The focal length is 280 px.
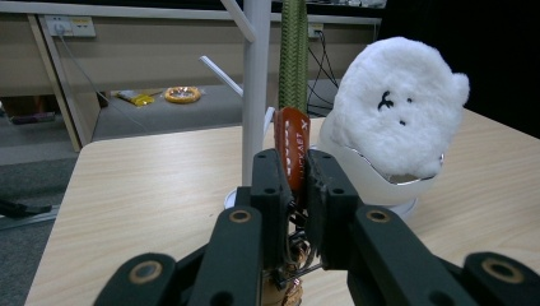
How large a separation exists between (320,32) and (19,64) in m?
1.471

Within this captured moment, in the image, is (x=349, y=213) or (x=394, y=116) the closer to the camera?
(x=349, y=213)

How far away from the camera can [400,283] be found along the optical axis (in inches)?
1.97

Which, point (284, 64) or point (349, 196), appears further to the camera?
point (284, 64)

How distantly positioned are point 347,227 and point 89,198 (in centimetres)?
32.4

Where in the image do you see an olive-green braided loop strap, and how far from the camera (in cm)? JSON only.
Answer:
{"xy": [293, 54], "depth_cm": 13.6}

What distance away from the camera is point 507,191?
0.379 meters

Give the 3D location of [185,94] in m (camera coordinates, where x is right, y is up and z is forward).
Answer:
(-0.637, 0.439, 2.105)

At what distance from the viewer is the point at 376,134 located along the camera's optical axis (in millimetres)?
274

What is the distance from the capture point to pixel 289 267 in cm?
8.8

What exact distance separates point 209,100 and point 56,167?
1.117 m

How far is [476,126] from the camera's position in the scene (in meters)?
0.559

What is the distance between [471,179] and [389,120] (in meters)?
0.224

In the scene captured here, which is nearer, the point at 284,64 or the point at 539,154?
the point at 284,64

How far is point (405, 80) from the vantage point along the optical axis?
284 mm

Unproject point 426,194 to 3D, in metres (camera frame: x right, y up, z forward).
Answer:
(0.208, -0.055, 0.362)

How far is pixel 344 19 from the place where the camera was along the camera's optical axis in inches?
60.44

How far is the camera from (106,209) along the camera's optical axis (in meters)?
0.297

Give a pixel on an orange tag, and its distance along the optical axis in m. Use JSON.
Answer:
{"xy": [292, 148], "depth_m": 0.114}
